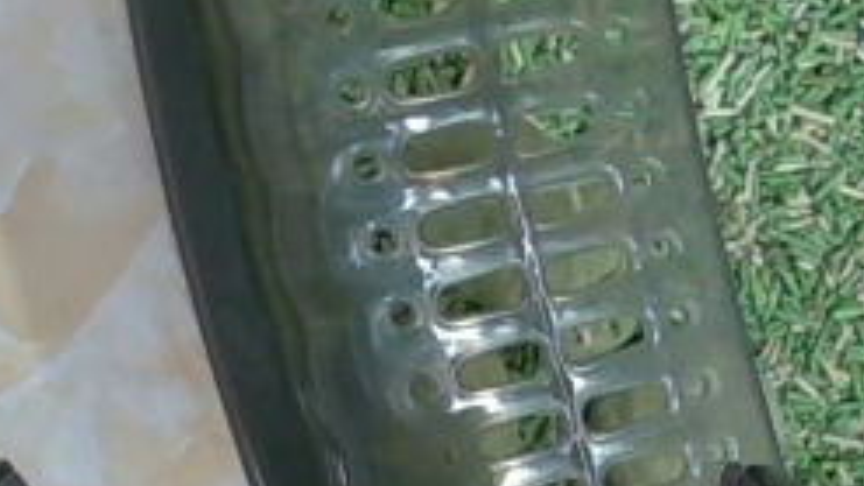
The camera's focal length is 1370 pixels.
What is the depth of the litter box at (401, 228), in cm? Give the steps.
Actual span ~ 7.2 cm
Edges: (187, 265), (704, 176)
Apparent span = sqrt((704 - 187)**2 + (265 - 176)**2) = 525 px
Depth = focal length * actual span / apparent span = 1370 * 7.2 / 525 = 18.8 cm
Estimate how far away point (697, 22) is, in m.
0.239
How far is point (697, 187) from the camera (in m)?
0.190
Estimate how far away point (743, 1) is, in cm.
24.2
